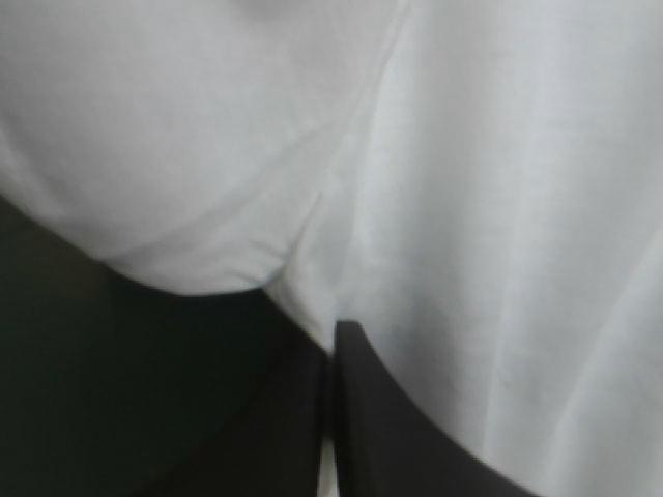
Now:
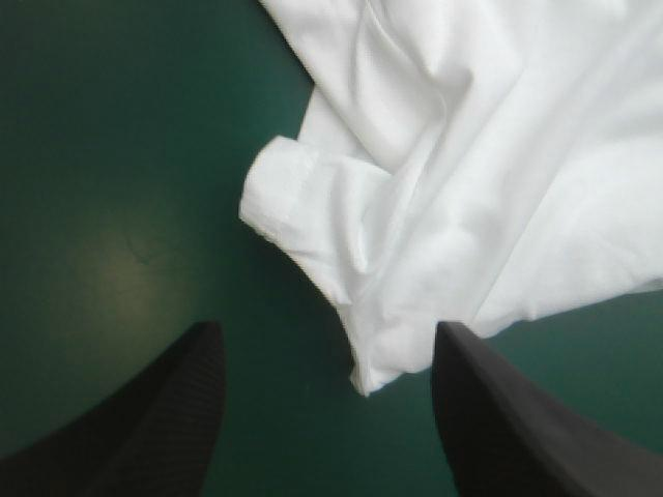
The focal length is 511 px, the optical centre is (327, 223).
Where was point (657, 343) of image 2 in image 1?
out of view
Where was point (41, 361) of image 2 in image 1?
out of view
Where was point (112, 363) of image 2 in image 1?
out of view
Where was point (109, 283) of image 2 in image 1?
out of view
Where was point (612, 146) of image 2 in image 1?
out of view
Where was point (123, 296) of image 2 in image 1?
out of view
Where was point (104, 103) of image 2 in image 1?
out of view
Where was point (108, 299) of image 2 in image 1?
out of view
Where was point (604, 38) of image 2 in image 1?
out of view
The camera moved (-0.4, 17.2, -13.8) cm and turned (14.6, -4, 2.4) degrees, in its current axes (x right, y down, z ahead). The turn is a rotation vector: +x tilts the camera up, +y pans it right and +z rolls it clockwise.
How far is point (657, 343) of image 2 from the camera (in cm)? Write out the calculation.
Match in image 1: out of view, so can't triangulate
Depth by eye ≈ 25.2 cm
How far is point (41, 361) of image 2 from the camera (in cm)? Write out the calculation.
Match in image 1: out of view, so can't triangulate
Depth by eye ≈ 26.3 cm
